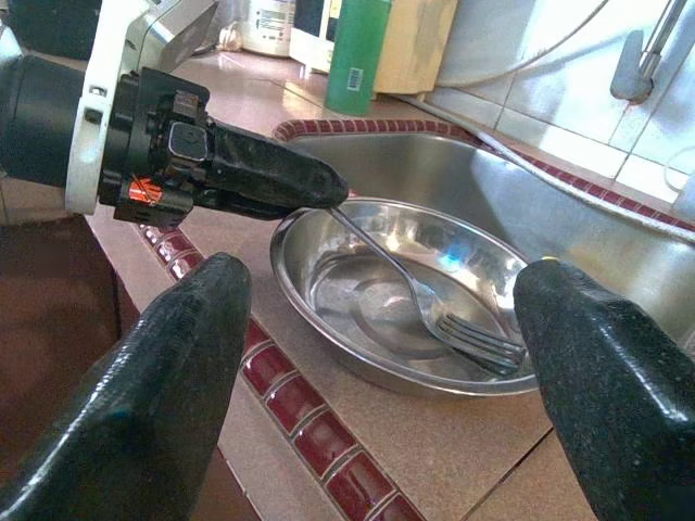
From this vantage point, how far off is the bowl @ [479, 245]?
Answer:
0.267 meters
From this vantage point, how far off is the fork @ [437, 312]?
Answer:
0.232 meters
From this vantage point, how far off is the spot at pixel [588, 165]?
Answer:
0.608 meters
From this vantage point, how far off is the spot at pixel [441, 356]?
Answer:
0.212 meters
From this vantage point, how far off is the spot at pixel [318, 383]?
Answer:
0.182 meters
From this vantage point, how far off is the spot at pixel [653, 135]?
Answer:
0.546 meters
